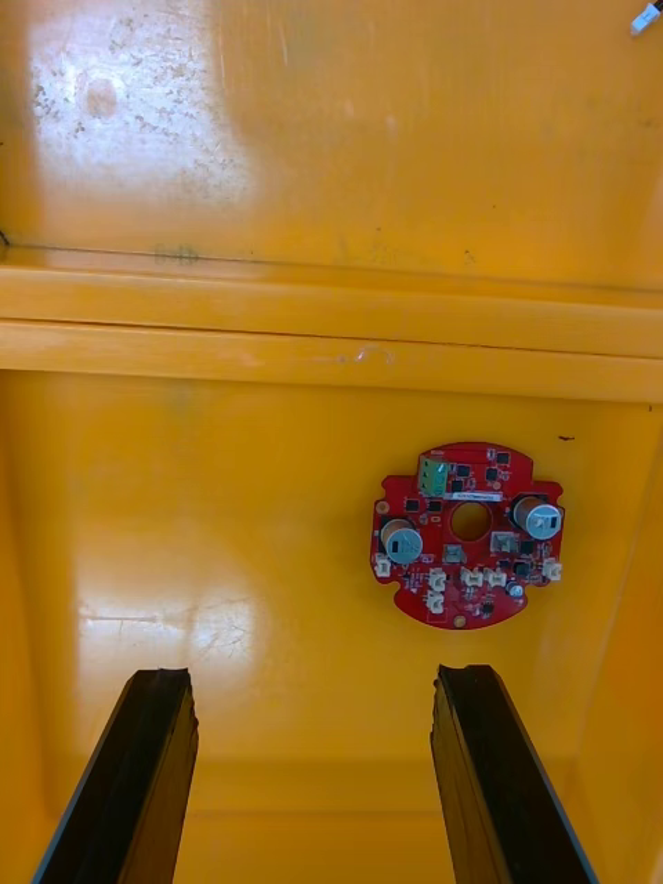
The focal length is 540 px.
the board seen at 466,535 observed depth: 26 cm
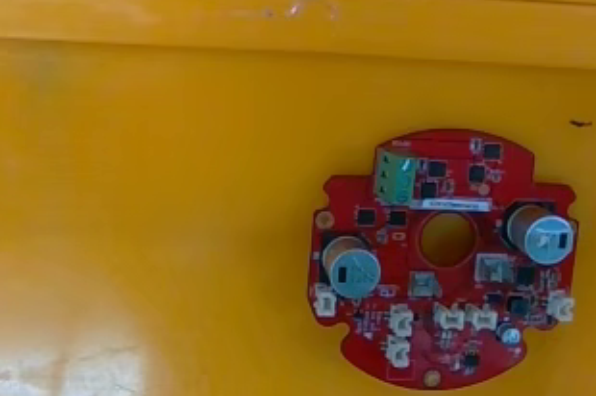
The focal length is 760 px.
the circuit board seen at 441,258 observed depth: 26 cm
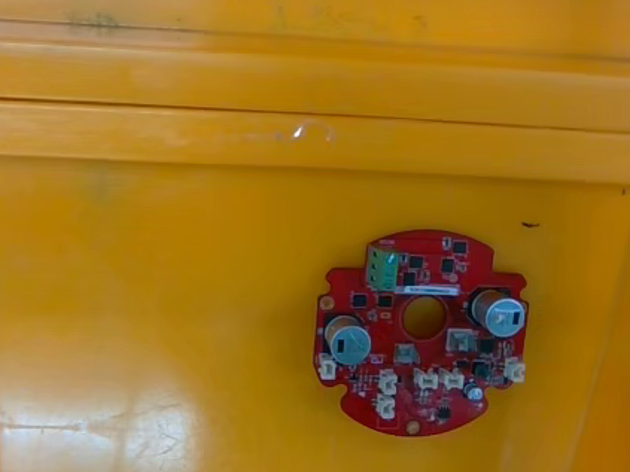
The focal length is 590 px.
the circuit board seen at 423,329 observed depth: 25 cm
